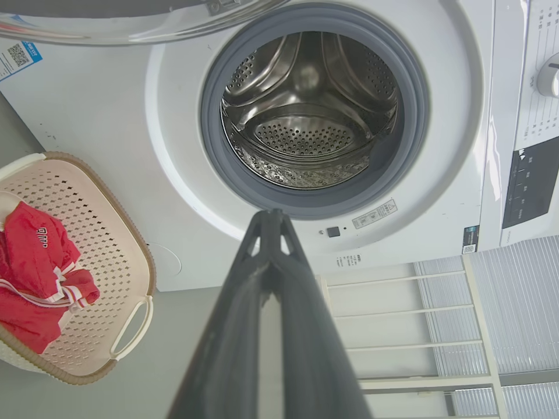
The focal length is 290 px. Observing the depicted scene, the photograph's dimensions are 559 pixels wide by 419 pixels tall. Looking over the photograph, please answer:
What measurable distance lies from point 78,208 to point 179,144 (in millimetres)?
207

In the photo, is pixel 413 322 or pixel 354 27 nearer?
pixel 354 27

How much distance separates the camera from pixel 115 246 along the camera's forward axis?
0.523m

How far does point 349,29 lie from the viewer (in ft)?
1.174

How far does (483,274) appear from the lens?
6.322ft

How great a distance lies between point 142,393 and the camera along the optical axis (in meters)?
0.638

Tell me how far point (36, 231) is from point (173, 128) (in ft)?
0.879

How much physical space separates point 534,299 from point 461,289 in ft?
1.548

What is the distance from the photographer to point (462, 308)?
186.8 cm

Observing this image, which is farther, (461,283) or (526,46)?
(461,283)

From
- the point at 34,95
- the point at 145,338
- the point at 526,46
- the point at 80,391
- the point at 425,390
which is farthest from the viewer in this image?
the point at 425,390

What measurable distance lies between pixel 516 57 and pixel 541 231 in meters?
0.340

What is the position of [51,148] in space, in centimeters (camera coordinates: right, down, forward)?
(-40.1, -10.7, 48.5)

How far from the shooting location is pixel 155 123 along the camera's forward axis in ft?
1.477

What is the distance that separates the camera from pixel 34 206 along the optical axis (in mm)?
461

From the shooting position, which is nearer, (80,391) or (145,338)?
(80,391)

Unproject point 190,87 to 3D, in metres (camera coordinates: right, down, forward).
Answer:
(-0.134, -0.183, 0.419)

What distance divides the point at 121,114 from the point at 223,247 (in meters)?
0.300

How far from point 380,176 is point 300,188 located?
0.157 meters

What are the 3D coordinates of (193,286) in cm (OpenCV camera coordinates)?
(-20.3, 18.1, 67.7)

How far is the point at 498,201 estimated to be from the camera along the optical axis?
47.1cm

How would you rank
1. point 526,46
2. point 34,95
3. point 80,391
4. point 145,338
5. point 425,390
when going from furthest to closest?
point 425,390, point 145,338, point 80,391, point 34,95, point 526,46

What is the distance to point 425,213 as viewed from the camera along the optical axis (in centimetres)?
48.8
